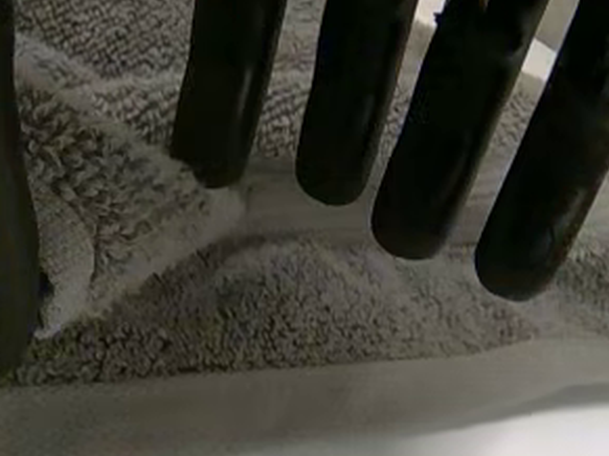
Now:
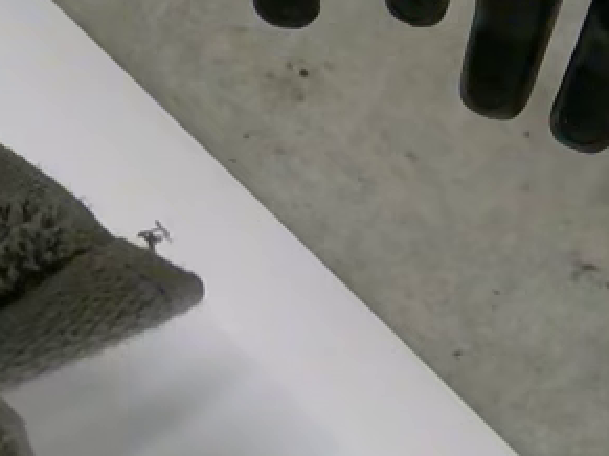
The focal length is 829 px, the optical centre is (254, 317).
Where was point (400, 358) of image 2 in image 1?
out of view
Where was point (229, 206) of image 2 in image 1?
out of view
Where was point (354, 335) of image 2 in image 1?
out of view
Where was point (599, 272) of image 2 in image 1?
out of view
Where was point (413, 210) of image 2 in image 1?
out of view
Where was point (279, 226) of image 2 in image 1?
out of view
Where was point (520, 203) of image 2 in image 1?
out of view
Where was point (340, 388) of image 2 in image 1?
out of view
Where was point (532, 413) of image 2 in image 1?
out of view
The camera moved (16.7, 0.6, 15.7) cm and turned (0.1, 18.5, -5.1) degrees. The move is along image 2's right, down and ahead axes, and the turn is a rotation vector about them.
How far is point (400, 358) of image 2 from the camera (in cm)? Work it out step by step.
Match in image 1: out of view, so can't triangulate
Depth by eye ≈ 50.0 cm
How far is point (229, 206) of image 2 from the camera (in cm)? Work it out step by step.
Match in image 1: out of view, so can't triangulate
Depth by eye ≈ 49.8 cm
